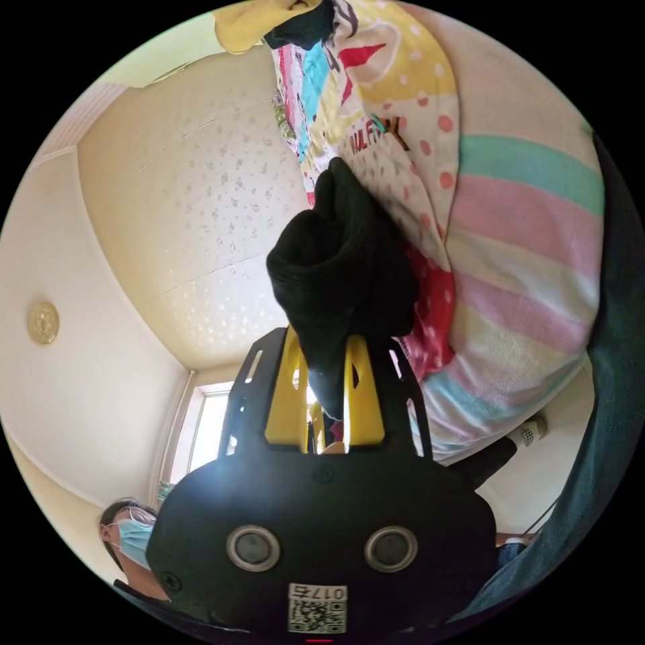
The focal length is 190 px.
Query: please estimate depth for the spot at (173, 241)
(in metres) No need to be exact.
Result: 1.2
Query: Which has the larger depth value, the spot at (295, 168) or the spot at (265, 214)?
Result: spot at (265, 214)
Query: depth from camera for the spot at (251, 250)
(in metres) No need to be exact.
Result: 1.4
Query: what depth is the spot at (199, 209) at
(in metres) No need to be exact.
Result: 1.1
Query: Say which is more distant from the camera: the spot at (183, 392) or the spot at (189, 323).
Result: spot at (183, 392)
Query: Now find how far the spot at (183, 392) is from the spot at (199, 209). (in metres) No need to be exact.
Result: 2.4
